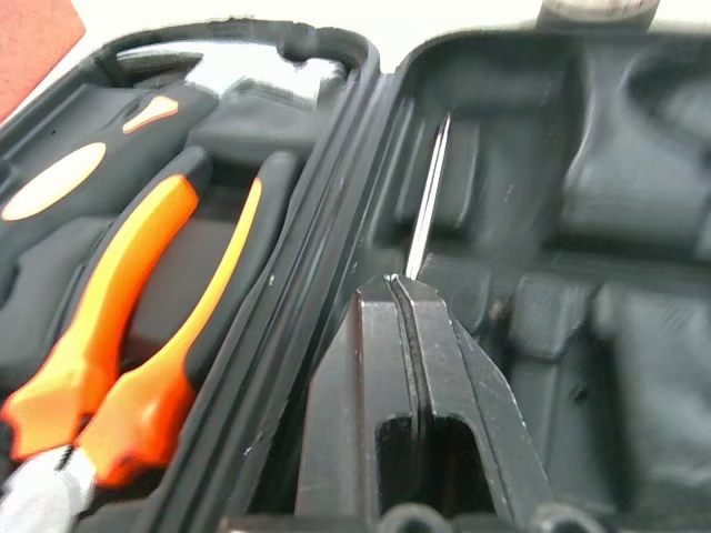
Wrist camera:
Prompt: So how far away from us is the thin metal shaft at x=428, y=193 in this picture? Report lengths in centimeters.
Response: 13.5

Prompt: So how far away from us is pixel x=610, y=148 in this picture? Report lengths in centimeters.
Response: 13.0

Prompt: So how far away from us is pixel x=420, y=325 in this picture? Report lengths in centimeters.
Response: 6.9

